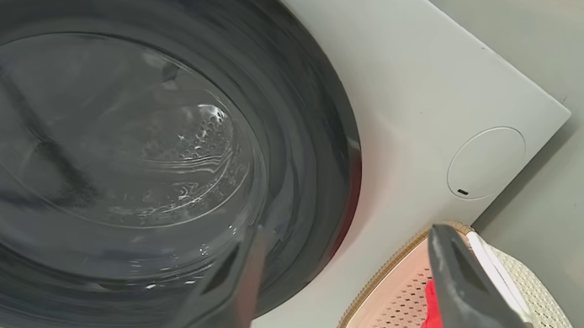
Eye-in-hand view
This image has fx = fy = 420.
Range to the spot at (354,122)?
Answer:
~43.2 cm
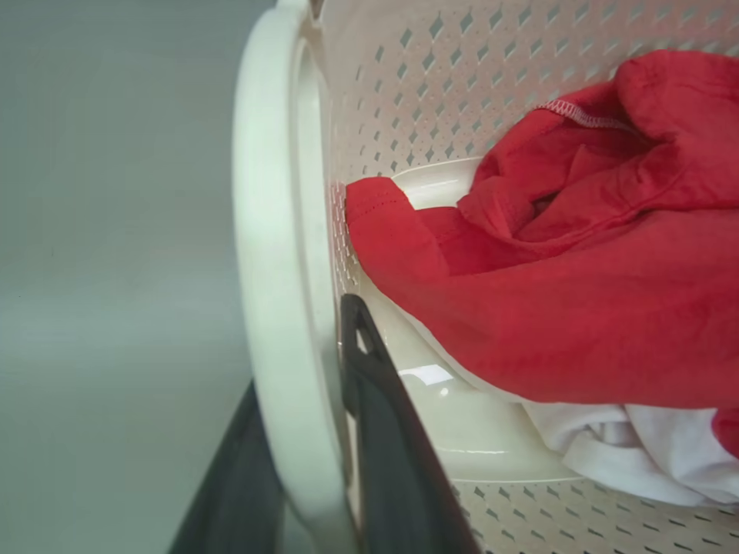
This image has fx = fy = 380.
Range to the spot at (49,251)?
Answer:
~29.7 cm
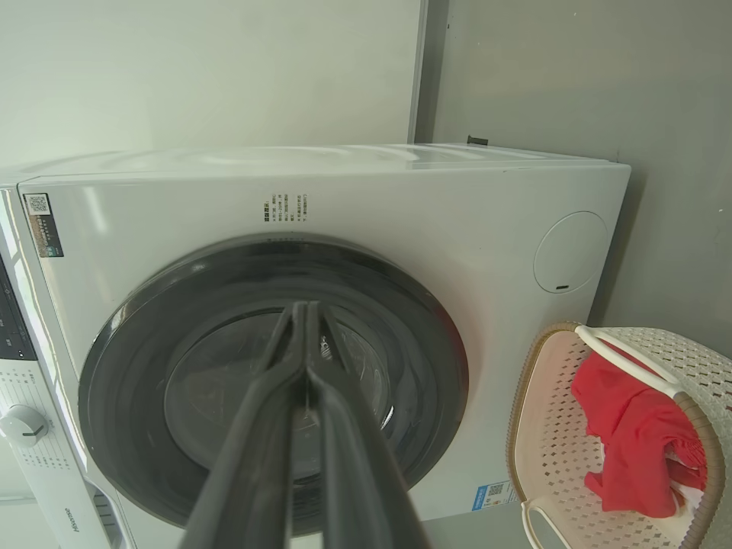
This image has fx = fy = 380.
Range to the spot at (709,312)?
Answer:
~44.4 cm
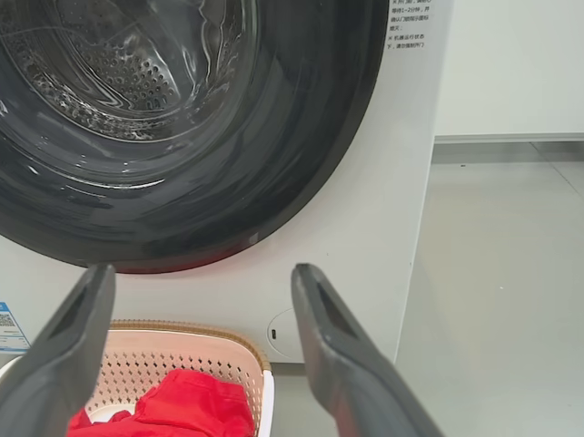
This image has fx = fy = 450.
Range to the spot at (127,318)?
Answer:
~55.0 cm
